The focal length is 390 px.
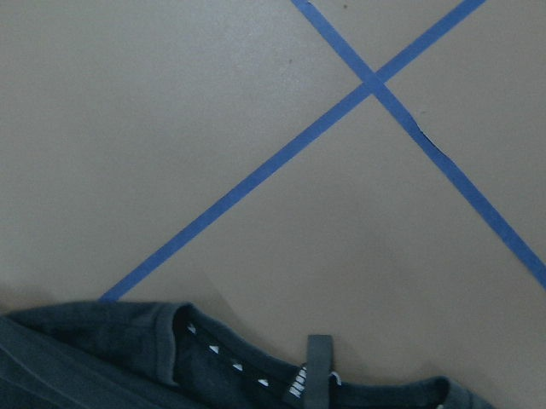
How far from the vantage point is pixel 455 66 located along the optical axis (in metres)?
0.268

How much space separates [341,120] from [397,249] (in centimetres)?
9.7

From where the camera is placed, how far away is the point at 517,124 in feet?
0.848

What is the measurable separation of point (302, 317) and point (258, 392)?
2.24 inches

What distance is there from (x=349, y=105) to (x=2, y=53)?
291mm

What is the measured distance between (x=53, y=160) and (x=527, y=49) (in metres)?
0.353

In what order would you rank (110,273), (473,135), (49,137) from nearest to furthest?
(473,135) → (110,273) → (49,137)

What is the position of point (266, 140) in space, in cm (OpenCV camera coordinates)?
(-0.5, -4.6, 28.5)

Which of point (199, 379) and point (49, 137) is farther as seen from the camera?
point (49, 137)

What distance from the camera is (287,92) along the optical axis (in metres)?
0.286

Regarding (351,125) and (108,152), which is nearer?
(351,125)

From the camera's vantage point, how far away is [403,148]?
0.269m

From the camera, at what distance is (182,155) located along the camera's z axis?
0.965 feet

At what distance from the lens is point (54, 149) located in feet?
1.021

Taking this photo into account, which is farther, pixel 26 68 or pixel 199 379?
pixel 26 68

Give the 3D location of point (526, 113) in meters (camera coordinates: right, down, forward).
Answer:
(0.166, -0.059, 0.258)

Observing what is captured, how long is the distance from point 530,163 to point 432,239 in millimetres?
80

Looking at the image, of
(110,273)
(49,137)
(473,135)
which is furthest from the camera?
(49,137)

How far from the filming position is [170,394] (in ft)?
0.869

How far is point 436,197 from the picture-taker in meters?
0.262

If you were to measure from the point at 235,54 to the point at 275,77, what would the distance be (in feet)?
0.121

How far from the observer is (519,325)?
9.73 inches

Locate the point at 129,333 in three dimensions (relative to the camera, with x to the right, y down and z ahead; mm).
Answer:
(-102, 92, 277)
